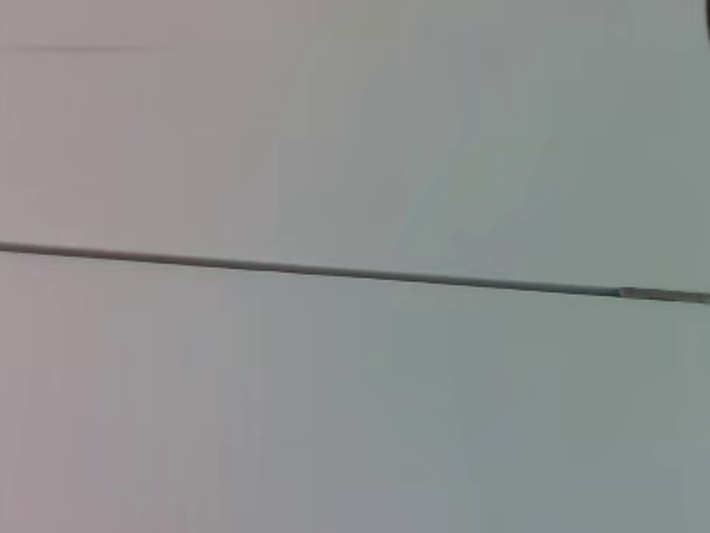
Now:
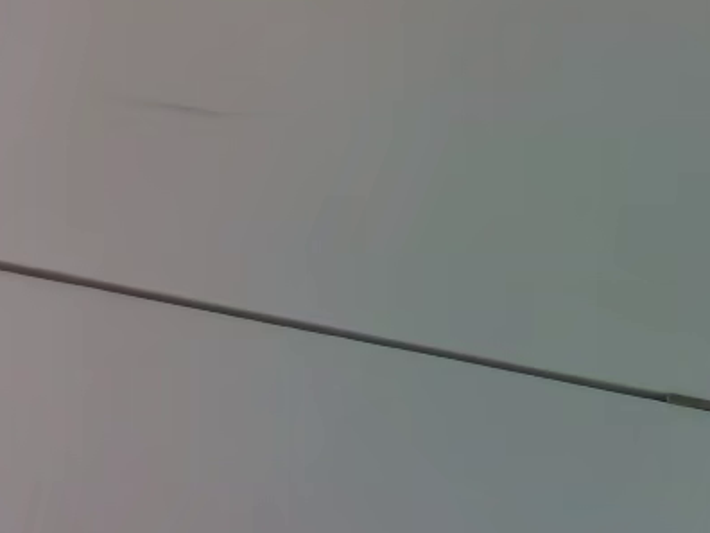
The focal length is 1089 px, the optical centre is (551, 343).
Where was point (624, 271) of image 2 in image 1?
[560, 167]
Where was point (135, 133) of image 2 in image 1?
[26, 82]
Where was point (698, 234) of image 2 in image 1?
[632, 118]
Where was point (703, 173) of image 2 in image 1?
[631, 53]
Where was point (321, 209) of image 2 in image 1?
[234, 138]
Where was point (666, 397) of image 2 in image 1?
[618, 292]
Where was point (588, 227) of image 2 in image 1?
[517, 124]
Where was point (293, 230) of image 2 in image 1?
[207, 165]
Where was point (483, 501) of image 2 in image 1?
[442, 421]
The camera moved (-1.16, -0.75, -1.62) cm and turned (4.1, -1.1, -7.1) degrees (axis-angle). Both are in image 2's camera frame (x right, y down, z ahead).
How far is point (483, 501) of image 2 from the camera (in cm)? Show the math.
Same point in image 1: (442, 421)
Lens distortion: small
With the camera's turn undone = (442, 421) rotated by (-4.1, 1.1, 7.1) degrees = (449, 487)
Parallax in x = 449 - 483 = -34 px
Pixels from centre = 449 - 551 = -102 px
Depth = (focal length * move right - pixels from centre * move ahead) / parallax = (1089 * (-1.16) - (-102) * (-1.62)) / (-34) = (-1263.24 - 165.24) / (-34) = -1428.48 / (-34) = 42.0 cm
